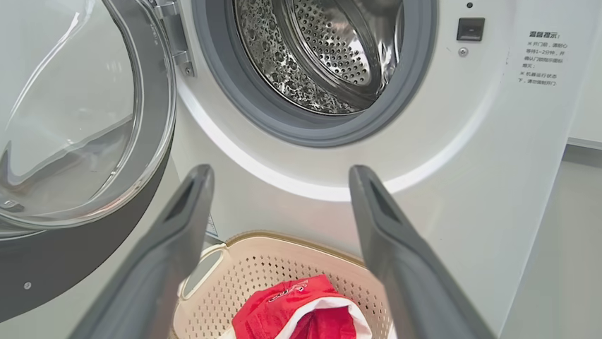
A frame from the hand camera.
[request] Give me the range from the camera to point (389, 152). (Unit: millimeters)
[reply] About 437 millimeters.
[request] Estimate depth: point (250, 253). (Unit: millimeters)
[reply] Point (250, 253) sits about 592 millimeters away.
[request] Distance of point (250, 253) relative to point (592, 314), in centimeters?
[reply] I get 54.0 centimeters.
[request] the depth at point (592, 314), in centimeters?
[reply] I'd estimate 58.3 centimeters.
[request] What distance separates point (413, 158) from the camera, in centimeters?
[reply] I'd say 42.3 centimeters.
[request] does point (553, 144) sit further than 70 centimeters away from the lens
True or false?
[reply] False
